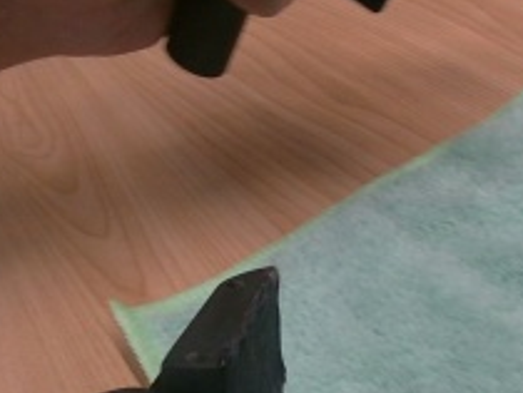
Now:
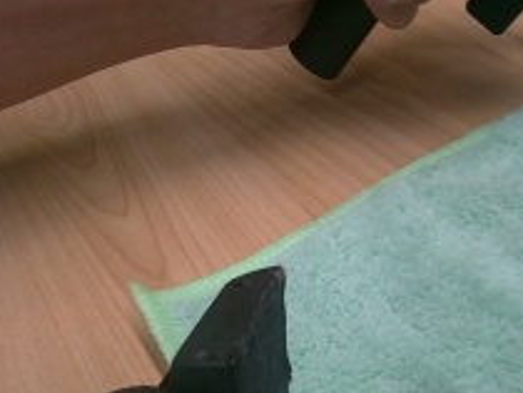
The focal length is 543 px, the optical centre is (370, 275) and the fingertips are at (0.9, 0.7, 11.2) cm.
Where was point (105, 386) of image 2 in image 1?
out of view
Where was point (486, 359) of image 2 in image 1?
[441, 360]
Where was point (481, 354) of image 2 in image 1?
[437, 355]
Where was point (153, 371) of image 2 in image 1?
[132, 383]
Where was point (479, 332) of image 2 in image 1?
[435, 335]
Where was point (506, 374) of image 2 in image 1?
[459, 373]
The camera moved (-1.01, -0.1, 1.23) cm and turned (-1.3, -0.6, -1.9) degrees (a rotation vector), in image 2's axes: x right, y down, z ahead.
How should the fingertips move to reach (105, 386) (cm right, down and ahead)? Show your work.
Same point in image 1: out of view, so can't triangulate
Estimated depth ≈ 15.8 cm
Right of the camera = (x - centre x) · depth / focal length = (105 - 370) · 15.8 / 543 = -7.7 cm
Down from the camera = (y - centre y) · depth / focal length = (386 - 275) · 15.8 / 543 = 3.2 cm
Offset = (right, down, depth) - fingertips = (-7.7, 3.2, 15.8) - (0.9, 0.7, 11.2) = (-8.6, 2.5, 4.6) cm
Between the fingers? no
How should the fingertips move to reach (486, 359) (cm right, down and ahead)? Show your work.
Same point in image 1: (441, 360)
Lens distortion: small
Without the rotation = (441, 360) rotated by (1.3, 0.6, 1.9) degrees = (444, 350)
Shift in x = 444 - 486 = -42 px
Pixels from centre = 444 - 370 = 74 px
Depth = (focal length · move right - pixels from centre · move ahead) / shift = (543 · (-1.01) - 74 · 1.23) / (-42) = (-548.43 - 91.02) / (-42) = -639.45 / (-42) = 15.2 cm
Right of the camera = (x - centre x) · depth / focal length = (486 - 370) · 15.2 / 543 = 3.2 cm
Down from the camera = (y - centre y) · depth / focal length = (359 - 275) · 15.2 / 543 = 2.4 cm
Offset = (right, down, depth) - fingertips = (3.2, 2.4, 15.2) - (0.9, 0.7, 11.2) = (2.3, 1.7, 4.0) cm
Between the fingers? no
